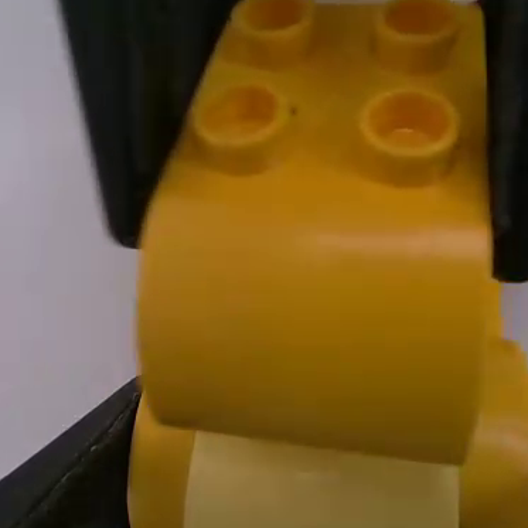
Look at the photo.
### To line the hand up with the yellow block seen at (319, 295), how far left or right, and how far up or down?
1 millimetre left and 43 millimetres up

